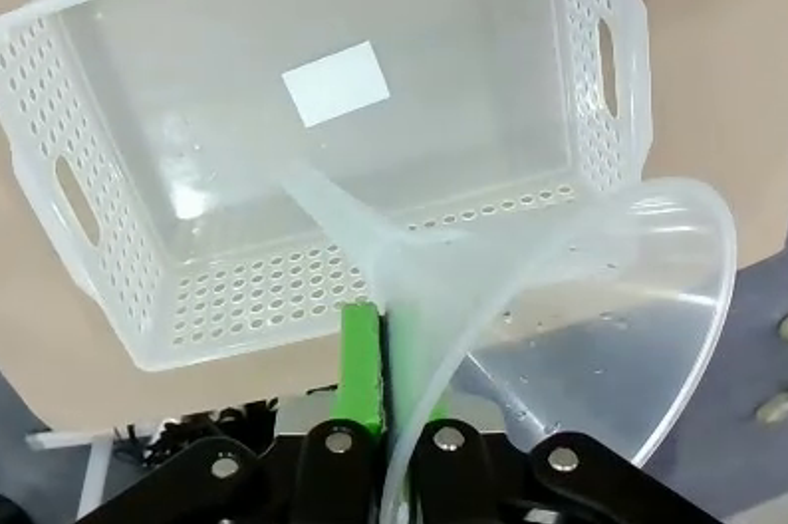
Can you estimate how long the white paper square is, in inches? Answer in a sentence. It's about 2 in long.
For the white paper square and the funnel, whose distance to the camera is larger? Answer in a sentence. The white paper square is more distant.
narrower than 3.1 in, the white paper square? Yes.
